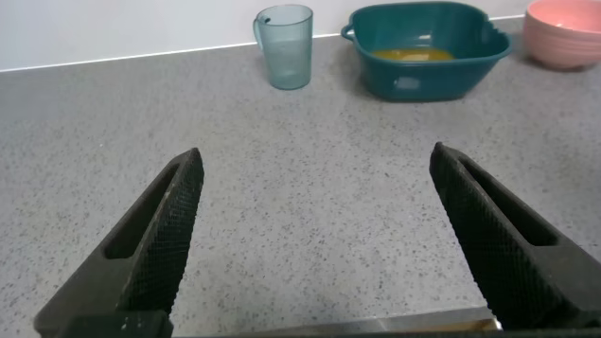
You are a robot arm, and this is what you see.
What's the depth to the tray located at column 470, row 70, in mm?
391
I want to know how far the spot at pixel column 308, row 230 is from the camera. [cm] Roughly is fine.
32
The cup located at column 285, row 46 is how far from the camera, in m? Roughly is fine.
0.44
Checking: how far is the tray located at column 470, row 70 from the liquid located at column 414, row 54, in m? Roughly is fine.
0.17
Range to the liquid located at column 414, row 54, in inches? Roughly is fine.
21
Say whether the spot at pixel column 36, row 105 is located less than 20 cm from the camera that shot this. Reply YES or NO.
NO
